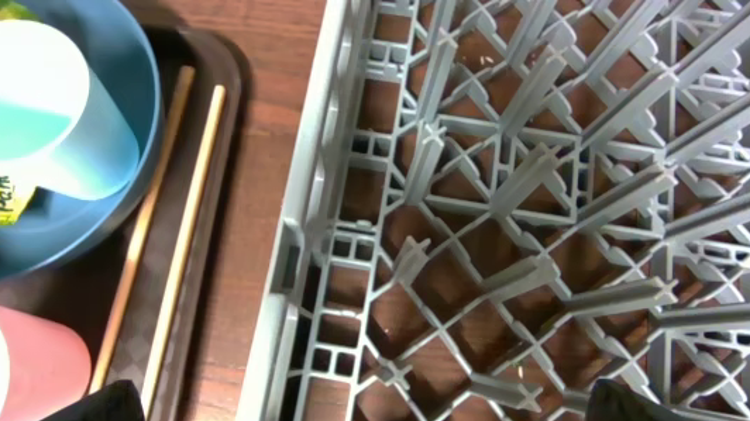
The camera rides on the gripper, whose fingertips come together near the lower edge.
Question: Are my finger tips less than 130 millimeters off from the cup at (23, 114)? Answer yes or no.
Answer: no

